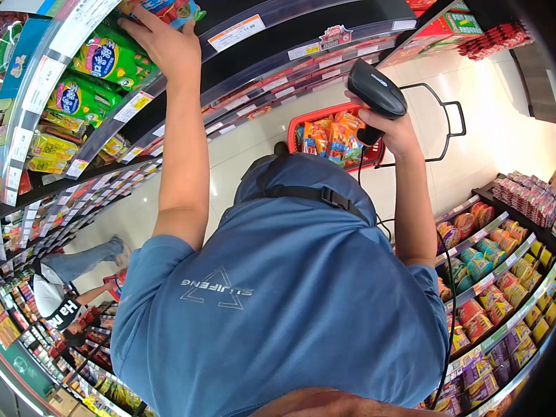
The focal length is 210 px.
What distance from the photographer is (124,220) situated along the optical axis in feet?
5.923

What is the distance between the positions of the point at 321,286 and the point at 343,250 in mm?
69

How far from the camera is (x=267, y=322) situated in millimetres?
172

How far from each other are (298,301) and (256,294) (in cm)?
4.2

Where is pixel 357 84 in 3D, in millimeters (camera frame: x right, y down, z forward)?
(111, -163, 238)

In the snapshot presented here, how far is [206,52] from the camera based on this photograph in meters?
0.276

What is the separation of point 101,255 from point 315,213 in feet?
6.123

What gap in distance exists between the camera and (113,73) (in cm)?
22.0

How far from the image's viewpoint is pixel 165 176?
29.9 cm

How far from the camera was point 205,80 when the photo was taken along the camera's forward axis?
1.765 feet

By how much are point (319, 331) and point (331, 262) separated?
0.091 metres

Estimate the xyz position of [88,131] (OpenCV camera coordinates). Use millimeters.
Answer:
(-447, -186, 333)

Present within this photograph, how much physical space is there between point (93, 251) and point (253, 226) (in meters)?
1.699

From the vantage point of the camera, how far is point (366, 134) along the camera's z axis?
0.340 m

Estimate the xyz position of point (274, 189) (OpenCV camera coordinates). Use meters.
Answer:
(-0.007, -0.031, 0.362)

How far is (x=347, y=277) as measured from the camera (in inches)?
9.10

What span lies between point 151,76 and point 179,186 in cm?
21.9

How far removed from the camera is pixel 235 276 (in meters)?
0.209
